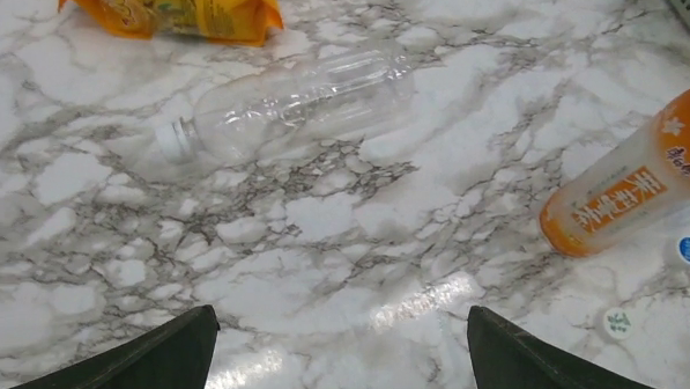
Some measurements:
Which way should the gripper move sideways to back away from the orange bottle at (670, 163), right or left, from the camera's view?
left

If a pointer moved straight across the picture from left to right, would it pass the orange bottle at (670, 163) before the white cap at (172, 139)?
no

